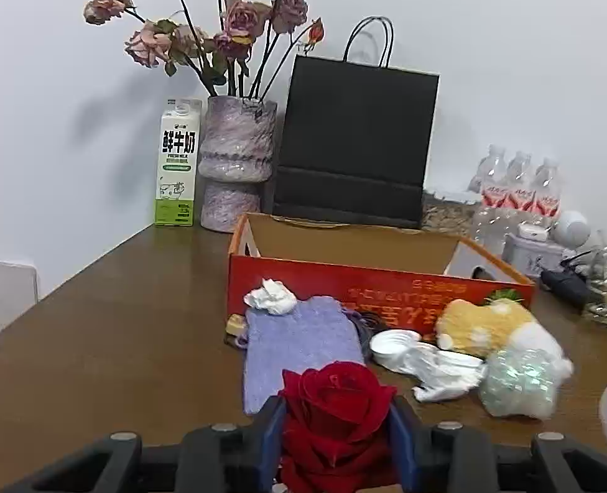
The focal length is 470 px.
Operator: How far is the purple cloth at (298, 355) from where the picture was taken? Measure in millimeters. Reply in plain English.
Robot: 369 mm.
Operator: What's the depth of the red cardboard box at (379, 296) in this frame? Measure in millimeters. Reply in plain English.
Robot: That's 451 mm.
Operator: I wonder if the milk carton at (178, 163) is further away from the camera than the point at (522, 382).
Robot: yes
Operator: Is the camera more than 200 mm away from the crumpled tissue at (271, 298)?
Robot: yes
